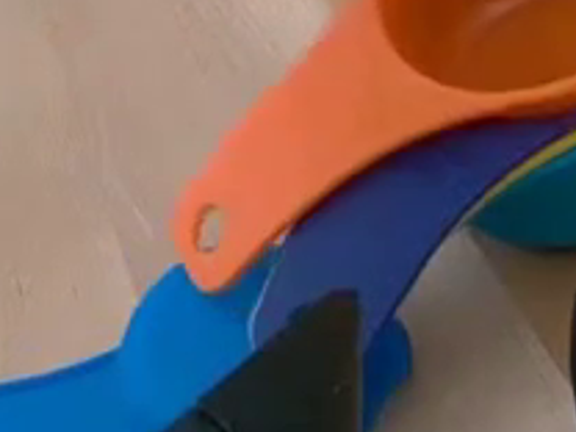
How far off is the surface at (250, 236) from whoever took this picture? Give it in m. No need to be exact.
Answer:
It's roughly 0.20 meters from the lens.
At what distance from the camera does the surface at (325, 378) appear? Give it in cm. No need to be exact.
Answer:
Approximately 8 centimeters.
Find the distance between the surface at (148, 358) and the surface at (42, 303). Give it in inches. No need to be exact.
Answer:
Just about 2 inches.
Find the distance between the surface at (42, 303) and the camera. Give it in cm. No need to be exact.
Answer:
28 centimeters.
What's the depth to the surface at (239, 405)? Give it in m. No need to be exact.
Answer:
That's 0.07 meters.
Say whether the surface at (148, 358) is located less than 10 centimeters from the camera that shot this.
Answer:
no
